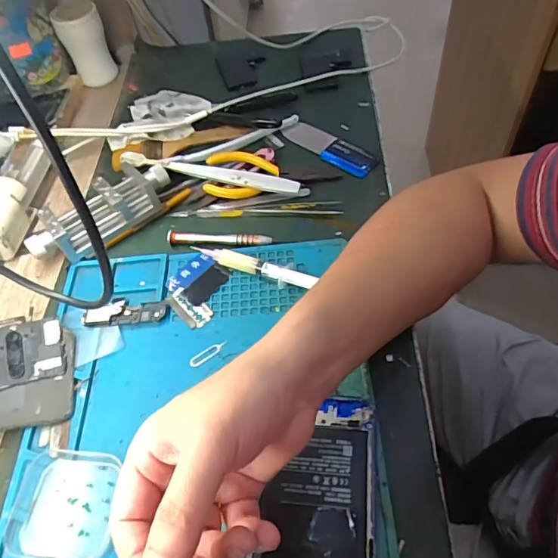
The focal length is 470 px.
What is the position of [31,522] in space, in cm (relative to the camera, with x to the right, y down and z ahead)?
(-15.5, 15.3, 29.7)

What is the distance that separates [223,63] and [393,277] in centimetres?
41.1

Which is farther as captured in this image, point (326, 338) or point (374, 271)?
point (374, 271)

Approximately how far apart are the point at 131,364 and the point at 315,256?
17.2cm

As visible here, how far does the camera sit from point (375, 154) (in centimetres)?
46.8

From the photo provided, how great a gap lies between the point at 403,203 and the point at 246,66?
34.6cm

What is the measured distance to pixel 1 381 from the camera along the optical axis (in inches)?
13.67

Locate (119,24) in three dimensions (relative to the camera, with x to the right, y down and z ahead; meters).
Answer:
(-0.206, -0.330, 0.614)

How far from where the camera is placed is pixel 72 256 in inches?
16.46

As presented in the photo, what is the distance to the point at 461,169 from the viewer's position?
370mm

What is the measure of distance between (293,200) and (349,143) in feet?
0.31

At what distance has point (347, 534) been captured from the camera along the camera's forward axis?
275 millimetres

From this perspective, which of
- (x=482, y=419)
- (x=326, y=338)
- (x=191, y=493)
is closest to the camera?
(x=191, y=493)

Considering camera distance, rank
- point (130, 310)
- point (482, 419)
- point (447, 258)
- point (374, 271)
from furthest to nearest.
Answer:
point (482, 419) → point (130, 310) → point (447, 258) → point (374, 271)

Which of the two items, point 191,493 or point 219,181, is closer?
point 191,493

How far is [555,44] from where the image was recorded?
67.6cm

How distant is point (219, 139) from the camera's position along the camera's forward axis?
0.50 m

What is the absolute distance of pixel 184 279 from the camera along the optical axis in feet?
1.32

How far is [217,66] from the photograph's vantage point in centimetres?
58.4

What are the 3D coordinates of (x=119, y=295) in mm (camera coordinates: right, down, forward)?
(-134, 14, 396)

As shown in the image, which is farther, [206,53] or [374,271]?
[206,53]

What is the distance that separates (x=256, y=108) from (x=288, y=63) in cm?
10.0

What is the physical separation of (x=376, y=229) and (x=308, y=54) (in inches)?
13.87
